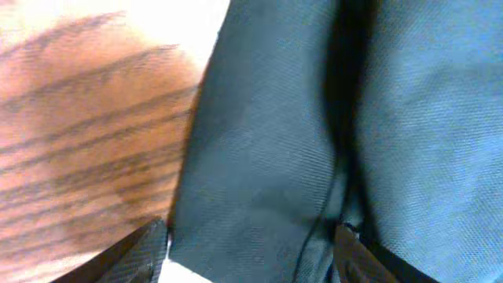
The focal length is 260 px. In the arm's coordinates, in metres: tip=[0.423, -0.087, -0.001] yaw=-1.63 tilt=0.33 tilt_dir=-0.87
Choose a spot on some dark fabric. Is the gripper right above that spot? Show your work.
Dark fabric: pixel (267, 118)
Going straight down, the gripper lands at: (247, 226)
Gap right in the image ≈ 0.006 m
Gap up in the image ≈ 0.042 m
Image right, in the arm's axes = (cos(yaw), sin(yaw)) = (cos(-1.63), sin(-1.63)) = (-0.059, -0.998)
Image up, in the arm's axes = (-sin(yaw), cos(yaw)) = (0.998, -0.059)
Move = gap right · image right + gap up · image up = 0.006 · (-0.059, -0.998) + 0.042 · (0.998, -0.059) = (0.042, -0.008) m
New position = tip + move = (0.423, -0.087) + (0.042, -0.008) = (0.465, -0.095) m
Length of the move = √(0.042² + (-0.008)²) = 0.043 m
Lined up (within 0.02 m)? 0.043 ≥ 0.02, so no
